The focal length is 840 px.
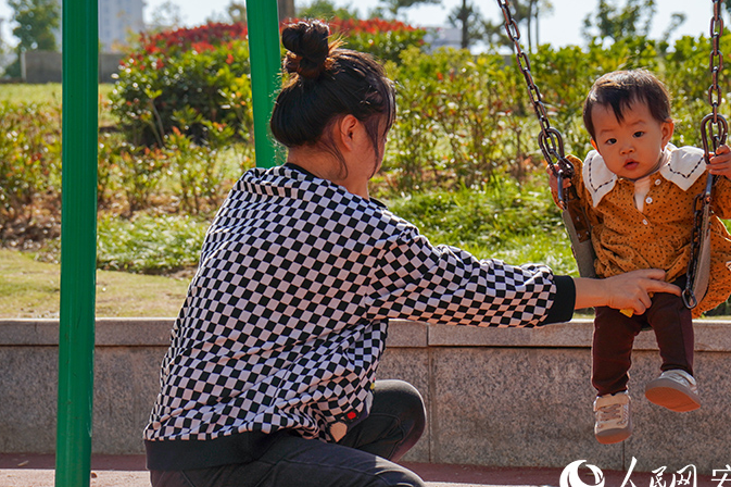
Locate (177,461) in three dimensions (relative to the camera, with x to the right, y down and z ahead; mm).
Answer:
(-456, 528, 2068)

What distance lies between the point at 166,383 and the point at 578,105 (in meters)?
5.55

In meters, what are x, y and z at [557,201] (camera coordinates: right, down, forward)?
(0.69, -0.15, 3.03)

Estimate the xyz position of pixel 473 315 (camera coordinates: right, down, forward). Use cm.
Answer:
(29, 19, 228)

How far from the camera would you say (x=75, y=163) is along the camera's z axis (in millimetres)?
2748

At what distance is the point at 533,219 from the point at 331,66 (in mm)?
4359

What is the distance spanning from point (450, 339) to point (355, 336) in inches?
79.1

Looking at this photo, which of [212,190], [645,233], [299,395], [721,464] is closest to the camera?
[299,395]

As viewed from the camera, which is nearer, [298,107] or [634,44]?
[298,107]

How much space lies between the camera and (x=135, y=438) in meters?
4.47

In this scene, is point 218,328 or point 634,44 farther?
point 634,44

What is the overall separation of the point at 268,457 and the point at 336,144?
2.67 ft

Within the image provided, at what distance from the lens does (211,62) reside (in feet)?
36.4

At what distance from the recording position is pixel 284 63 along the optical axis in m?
2.35

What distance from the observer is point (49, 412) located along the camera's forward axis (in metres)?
4.53

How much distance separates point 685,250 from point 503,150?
4362 mm

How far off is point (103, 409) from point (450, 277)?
2.85 metres

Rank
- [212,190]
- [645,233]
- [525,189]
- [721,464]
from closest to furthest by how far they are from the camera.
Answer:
[645,233]
[721,464]
[525,189]
[212,190]

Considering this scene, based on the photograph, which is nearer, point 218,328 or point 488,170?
point 218,328

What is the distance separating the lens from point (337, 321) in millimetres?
2132

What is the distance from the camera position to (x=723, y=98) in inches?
277

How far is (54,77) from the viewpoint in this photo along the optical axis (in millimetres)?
20974

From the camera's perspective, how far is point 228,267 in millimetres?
2095
